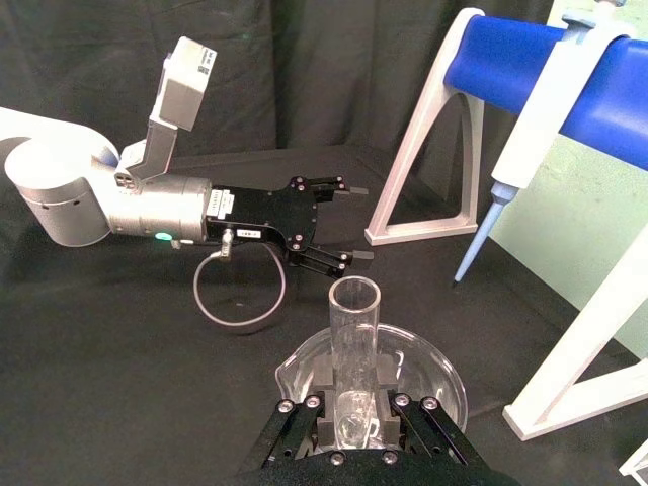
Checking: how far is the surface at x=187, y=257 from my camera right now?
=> About 0.477 metres from the camera.
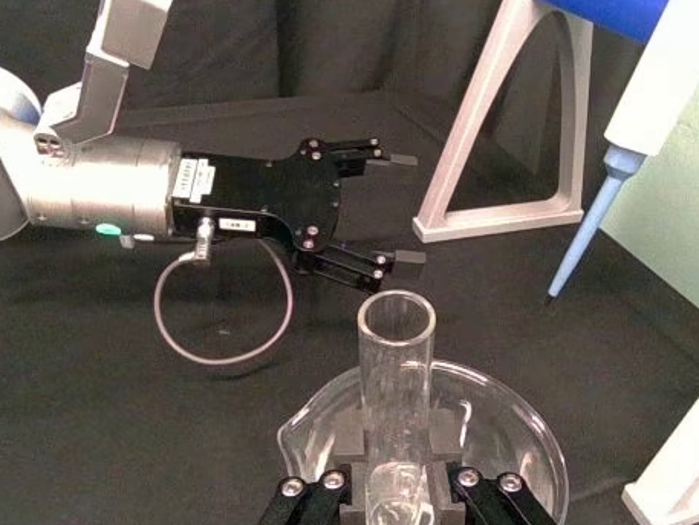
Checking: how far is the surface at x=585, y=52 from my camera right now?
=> About 0.463 metres from the camera.
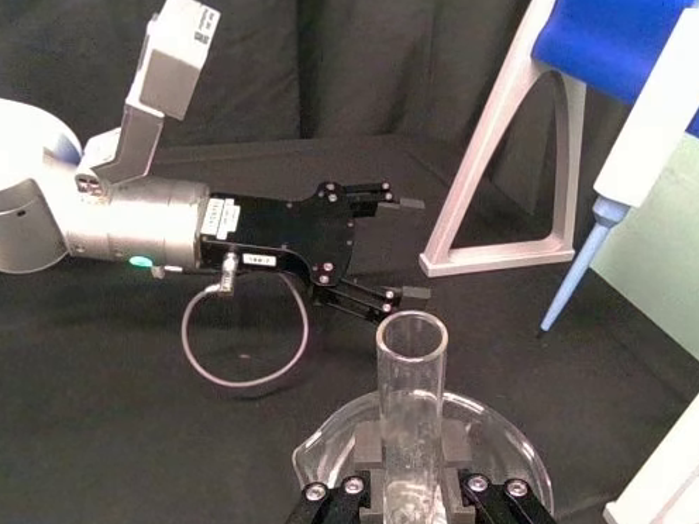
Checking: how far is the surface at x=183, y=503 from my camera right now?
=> About 0.321 metres from the camera.
